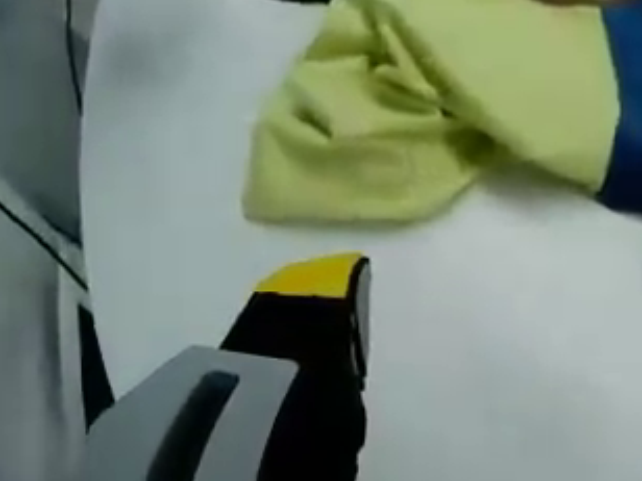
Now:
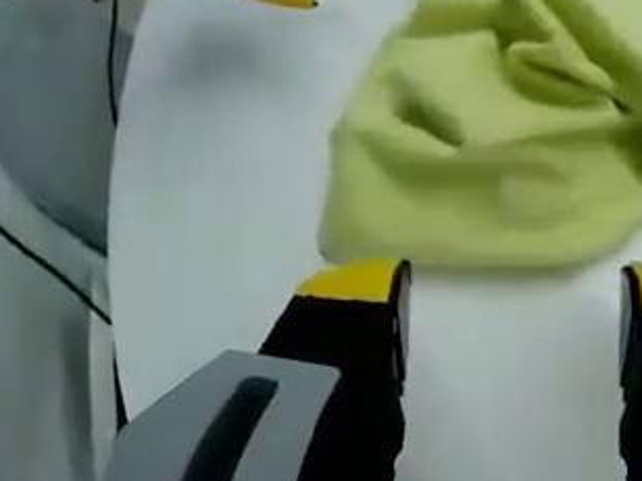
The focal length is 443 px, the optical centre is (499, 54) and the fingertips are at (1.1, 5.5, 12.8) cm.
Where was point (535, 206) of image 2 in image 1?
[380, 180]
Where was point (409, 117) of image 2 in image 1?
[302, 117]
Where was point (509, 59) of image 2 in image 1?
[373, 77]
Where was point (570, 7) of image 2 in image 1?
[414, 43]
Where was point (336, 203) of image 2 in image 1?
[256, 179]
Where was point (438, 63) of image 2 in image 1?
[323, 79]
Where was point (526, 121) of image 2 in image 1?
[376, 121]
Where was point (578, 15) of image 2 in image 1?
[419, 49]
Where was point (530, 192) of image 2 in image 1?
[378, 170]
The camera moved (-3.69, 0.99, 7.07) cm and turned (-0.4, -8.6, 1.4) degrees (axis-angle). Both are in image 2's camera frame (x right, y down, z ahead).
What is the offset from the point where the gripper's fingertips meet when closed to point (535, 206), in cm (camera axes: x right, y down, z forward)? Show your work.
Same point in image 1: (380, 180)
Lens distortion: too large to triangulate
Estimated depth ≈ 14.6 cm
Right of the camera ≈ 1.2 cm
Down from the camera ≈ 5.3 cm
Offset = (right, down, depth) - fingertips = (1.2, 5.3, 14.6) - (1.1, 5.5, 12.8) = (0.1, -0.2, 1.8) cm
Between the fingers? no
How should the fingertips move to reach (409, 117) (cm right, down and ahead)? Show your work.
Same point in image 1: (302, 117)
Lens distortion: too large to triangulate
Estimated depth ≈ 16.3 cm
Right of the camera = (x - centre x) * depth / focal length = (409 - 499) * 16.3 / 443 = -3.3 cm
Down from the camera = (y - centre y) * depth / focal length = (117 - 54) * 16.3 / 443 = 2.3 cm
Offset = (right, down, depth) - fingertips = (-3.3, 2.3, 16.3) - (1.1, 5.5, 12.8) = (-4.4, -3.2, 3.5) cm
Between the fingers? no
